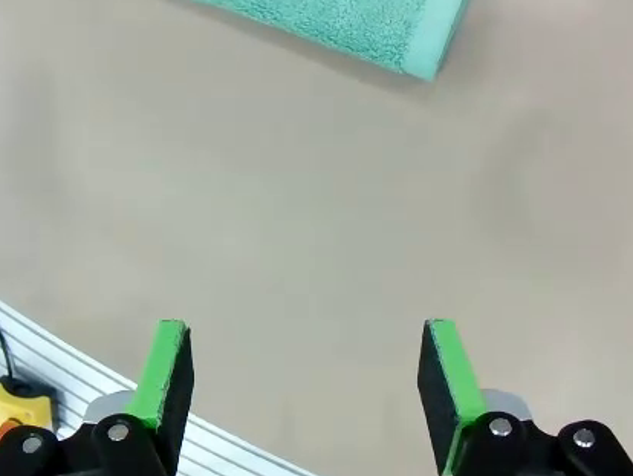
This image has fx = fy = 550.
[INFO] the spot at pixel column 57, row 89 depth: 366 mm
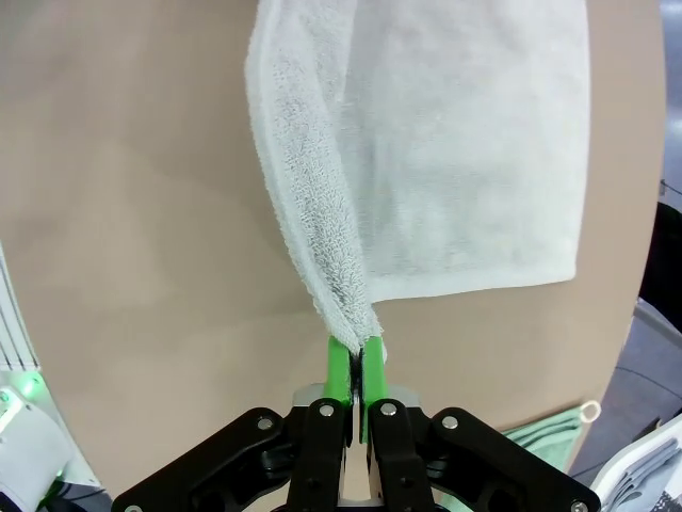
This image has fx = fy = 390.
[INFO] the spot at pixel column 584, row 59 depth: 236 mm
